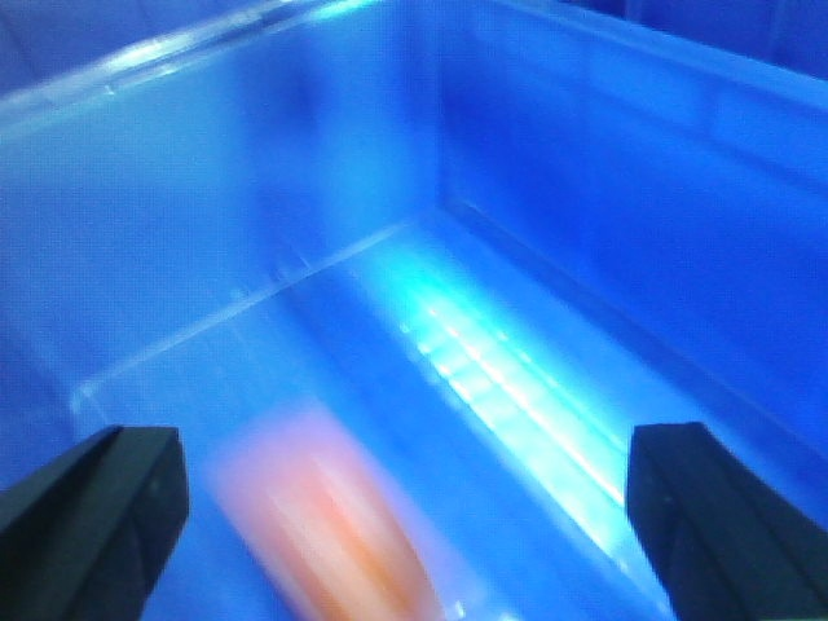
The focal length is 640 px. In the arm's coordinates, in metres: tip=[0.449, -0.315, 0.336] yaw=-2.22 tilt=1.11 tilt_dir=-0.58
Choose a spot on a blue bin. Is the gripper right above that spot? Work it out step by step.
Blue bin: pixel (582, 194)
Spot straight below the gripper: below the image
Gap right in the image ≈ 0.089 m
Gap up in the image ≈ 0.213 m
Image right, in the arm's axes = (cos(yaw), sin(yaw)) = (cos(-2.22), sin(-2.22)) = (-0.605, -0.797)
Image up, in the arm's axes = (-sin(yaw), cos(yaw)) = (0.797, -0.605)
Move = gap right * image right + gap up * image up = 0.089 * (-0.605, -0.797) + 0.213 * (0.797, -0.605) = (0.116, -0.200) m
New position = tip + move = (0.449, -0.315) + (0.116, -0.200) = (0.565, -0.515) m
Length of the move = sqrt(0.116^2 + (-0.200)^2) = 0.231 m
Lined up (within 0.02 m)? 0.231 >= 0.02, so no
